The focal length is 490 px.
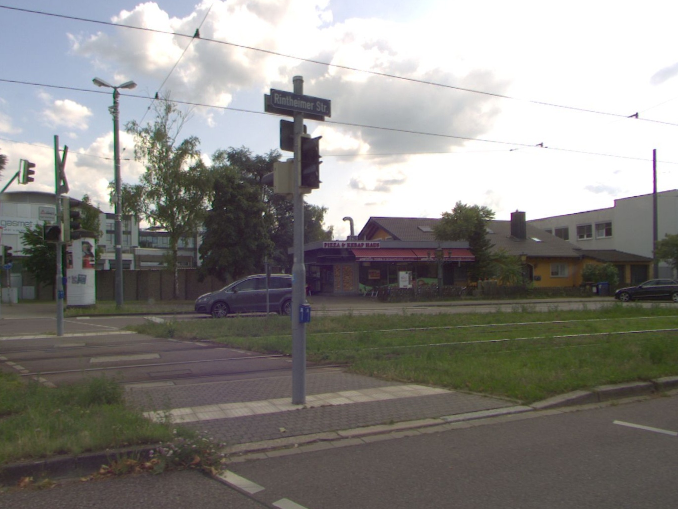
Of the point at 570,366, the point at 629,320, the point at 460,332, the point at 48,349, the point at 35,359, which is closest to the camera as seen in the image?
the point at 570,366

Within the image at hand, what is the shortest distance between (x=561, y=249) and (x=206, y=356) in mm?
45494

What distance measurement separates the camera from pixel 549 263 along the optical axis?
47.0m

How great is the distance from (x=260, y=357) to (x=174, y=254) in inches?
1034

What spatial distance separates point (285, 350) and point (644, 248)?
172 ft

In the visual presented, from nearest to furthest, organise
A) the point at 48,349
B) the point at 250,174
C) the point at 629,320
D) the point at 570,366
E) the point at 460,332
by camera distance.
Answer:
the point at 570,366, the point at 48,349, the point at 460,332, the point at 629,320, the point at 250,174

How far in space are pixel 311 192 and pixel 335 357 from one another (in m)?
4.35

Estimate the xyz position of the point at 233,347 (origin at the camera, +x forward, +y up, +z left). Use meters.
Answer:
(10.71, -1.99, 2.38)

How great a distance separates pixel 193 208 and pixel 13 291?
14126 mm

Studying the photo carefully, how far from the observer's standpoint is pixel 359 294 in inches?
1451

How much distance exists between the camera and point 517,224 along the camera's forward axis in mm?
49792

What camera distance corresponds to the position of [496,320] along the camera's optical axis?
55.2ft

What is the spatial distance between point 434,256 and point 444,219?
6482 mm

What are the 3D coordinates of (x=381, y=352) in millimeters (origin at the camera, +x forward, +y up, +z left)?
(9571, -1849, -817)

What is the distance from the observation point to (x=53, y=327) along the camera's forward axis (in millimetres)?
14871

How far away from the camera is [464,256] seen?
3739cm

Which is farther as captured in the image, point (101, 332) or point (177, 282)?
point (177, 282)

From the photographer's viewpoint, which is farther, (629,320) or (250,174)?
(250,174)

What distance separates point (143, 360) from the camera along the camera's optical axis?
343 inches

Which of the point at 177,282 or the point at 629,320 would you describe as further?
the point at 177,282

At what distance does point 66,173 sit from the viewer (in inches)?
505

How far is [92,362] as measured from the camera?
28.0ft

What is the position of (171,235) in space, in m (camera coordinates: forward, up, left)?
(31.93, 1.22, 11.22)
